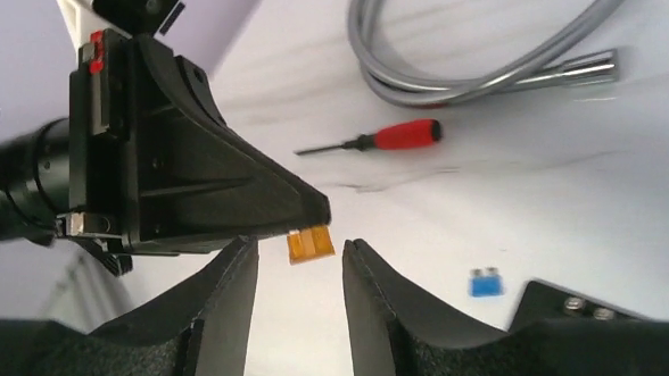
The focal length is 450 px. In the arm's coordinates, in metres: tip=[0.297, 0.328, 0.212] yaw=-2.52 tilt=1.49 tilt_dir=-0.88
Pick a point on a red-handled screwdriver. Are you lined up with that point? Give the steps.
Red-handled screwdriver: at (422, 133)
Going straight down, the gripper lands at: (503, 358)
Gap right in the picture ≈ -0.012 m
Gap up in the picture ≈ 0.170 m
Picture right, in the arm's axes = (cos(yaw), sin(yaw)) = (cos(-2.52), sin(-2.52)) = (-0.813, -0.582)
Picture up, in the arm's axes = (-sin(yaw), cos(yaw)) = (0.582, -0.813)
Move = gap right * picture right + gap up * picture up = -0.012 * (-0.813, -0.582) + 0.170 * (0.582, -0.813) = (0.109, -0.131) m
Goal = tip + move = (0.297, 0.328) + (0.109, -0.131) = (0.406, 0.197) m
Length of the move = sqrt(0.109^2 + (-0.131)^2) = 0.170 m
Lined up (within 0.02 m)? 0.170 >= 0.02, so no
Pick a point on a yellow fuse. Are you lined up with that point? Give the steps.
Yellow fuse: at (308, 244)
Going straight down, the gripper lands at: (503, 358)
Gap right in the picture ≈ -0.012 m
Gap up in the picture ≈ 0.015 m
Picture right, in the arm's axes = (cos(yaw), sin(yaw)) = (cos(-2.52), sin(-2.52)) = (-0.813, -0.582)
Picture up, in the arm's axes = (-sin(yaw), cos(yaw)) = (0.582, -0.813)
Move = gap right * picture right + gap up * picture up = -0.012 * (-0.813, -0.582) + 0.015 * (0.582, -0.813) = (0.018, -0.005) m
Goal = tip + move = (0.297, 0.328) + (0.018, -0.005) = (0.315, 0.323) m
Length of the move = sqrt(0.018^2 + (-0.005)^2) = 0.019 m
Lined up (within 0.02 m)? 0.019 < 0.02, so yes
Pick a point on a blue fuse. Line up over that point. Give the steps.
Blue fuse: at (485, 284)
Going straight down, the gripper lands at: (503, 358)
Gap right in the picture ≈ 0.001 m
Gap up in the picture ≈ 0.047 m
Picture right, in the arm's axes = (cos(yaw), sin(yaw)) = (cos(-2.52), sin(-2.52)) = (-0.813, -0.582)
Picture up, in the arm's axes = (-sin(yaw), cos(yaw)) = (0.582, -0.813)
Move = gap right * picture right + gap up * picture up = 0.001 * (-0.813, -0.582) + 0.047 * (0.582, -0.813) = (0.027, -0.039) m
Goal = tip + move = (0.297, 0.328) + (0.027, -0.039) = (0.324, 0.289) m
Length of the move = sqrt(0.027^2 + (-0.039)^2) = 0.047 m
Lined up already (within 0.02 m)? 0.047 >= 0.02, so no
